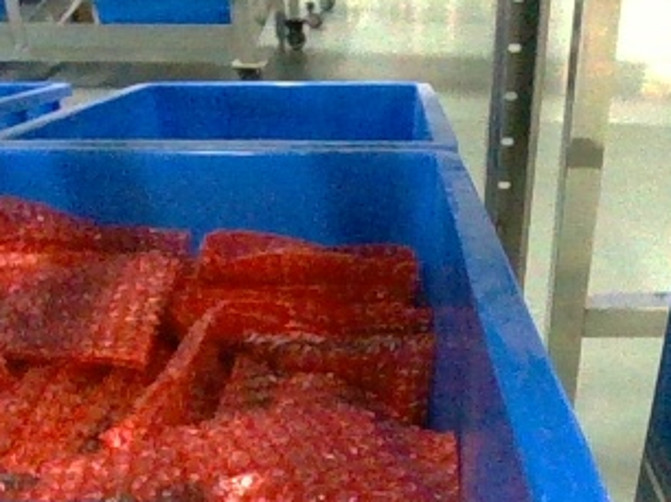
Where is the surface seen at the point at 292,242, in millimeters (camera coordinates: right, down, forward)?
(-26, -4, 548)

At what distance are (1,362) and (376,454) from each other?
0.669ft

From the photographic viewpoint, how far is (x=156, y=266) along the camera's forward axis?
21.71 inches

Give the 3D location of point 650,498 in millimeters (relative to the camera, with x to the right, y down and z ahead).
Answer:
(120, 94, 320)

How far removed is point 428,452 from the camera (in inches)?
13.68

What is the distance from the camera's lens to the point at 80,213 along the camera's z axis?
0.634m

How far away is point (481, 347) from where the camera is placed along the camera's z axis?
0.876 feet

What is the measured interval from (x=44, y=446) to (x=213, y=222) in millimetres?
272

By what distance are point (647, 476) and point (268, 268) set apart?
280 mm

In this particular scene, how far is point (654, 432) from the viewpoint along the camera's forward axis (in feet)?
1.031

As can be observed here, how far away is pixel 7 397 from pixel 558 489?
11.85 inches

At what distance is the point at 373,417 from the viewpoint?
1.162ft

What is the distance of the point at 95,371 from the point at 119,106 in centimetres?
54.7

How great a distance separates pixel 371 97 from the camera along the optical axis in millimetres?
1071

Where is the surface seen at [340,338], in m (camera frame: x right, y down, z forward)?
(0.003, 0.052, 0.517)

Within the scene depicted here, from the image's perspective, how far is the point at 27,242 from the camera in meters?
0.586

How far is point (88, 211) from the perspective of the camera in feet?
2.079
